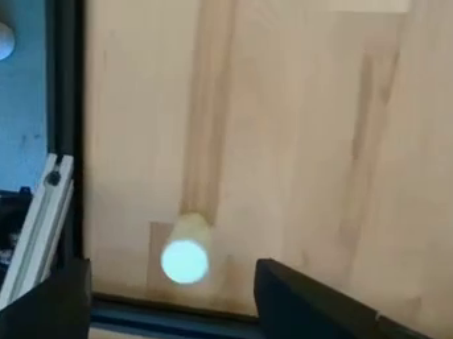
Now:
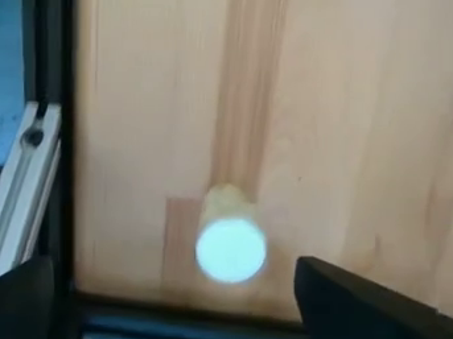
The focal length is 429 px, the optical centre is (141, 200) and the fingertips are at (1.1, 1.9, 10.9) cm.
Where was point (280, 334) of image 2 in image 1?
[236, 325]
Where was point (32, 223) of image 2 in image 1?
[51, 243]
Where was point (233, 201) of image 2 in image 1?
[197, 225]
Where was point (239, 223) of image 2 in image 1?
[200, 243]
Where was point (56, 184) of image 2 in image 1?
[69, 212]
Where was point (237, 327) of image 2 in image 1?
[204, 319]
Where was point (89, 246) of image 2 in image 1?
[93, 256]
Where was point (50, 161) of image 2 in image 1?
[65, 196]
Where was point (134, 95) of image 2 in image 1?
[125, 147]
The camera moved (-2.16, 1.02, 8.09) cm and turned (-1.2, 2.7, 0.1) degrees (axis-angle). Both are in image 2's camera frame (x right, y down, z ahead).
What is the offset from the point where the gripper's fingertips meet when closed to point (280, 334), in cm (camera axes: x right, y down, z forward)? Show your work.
Same point in image 1: (236, 325)
Lens distortion: small
Without the rotation = (236, 325) rotated by (1.2, -2.7, -0.1) degrees = (215, 314)
Disparity in x = 215 − 280 = -65 px
Pixels from centre = 215 − 141 = 74 px
Depth = (focal length × move right − pixels from centre × move ahead) / disparity = (429 × (-2.16) − 74 × 8.09) / (-65) = (-926.64 − 598.66) / (-65) = -1525.3 / (-65) = 23.5 cm
Right of the camera = (x − centre x) × depth / focal length = (280 − 141) × 23.5 / 429 = 7.6 cm
Down from the camera = (y − centre y) × depth / focal length = (334 − 200) × 23.5 / 429 = 7.3 cm
From the fingertips = (right, down, depth) − fingertips = (7.6, 7.3, 23.5) − (1.1, 1.9, 10.9) = (6.5, 5.4, 12.6) cm
Is that point where the fingertips would close? no
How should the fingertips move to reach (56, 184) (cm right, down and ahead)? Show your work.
Same point in image 1: (69, 212)
Lens distortion: small, but the point shifts too little to triangulate reliably
Depth by eye ≈ 23.0 cm
Right of the camera = (x − centre x) × depth / focal length = (56 − 141) × 23.0 / 429 = -4.6 cm
Down from the camera = (y − centre y) × depth / focal length = (184 − 200) × 23.0 / 429 = -0.9 cm
From the fingertips = (right, down, depth) − fingertips = (-4.6, -0.9, 23.0) − (1.1, 1.9, 10.9) = (-5.7, -2.8, 12.1) cm
Is that point where the fingertips would close? no
